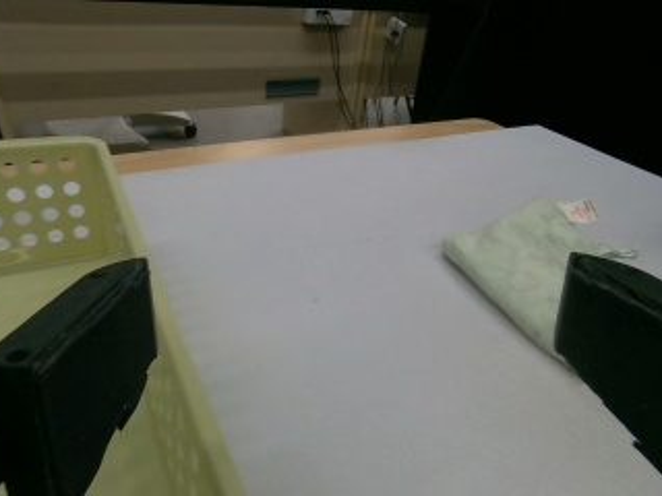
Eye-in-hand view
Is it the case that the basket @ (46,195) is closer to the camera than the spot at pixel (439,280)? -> Yes.
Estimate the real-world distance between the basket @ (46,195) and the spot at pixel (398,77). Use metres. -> 1.624 m or so.
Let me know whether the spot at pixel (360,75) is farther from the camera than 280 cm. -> No.
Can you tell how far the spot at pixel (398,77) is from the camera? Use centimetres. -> That's 171.8 cm.
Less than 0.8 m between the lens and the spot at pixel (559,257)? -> Yes.
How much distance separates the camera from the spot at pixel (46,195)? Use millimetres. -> Roughly 279 mm.
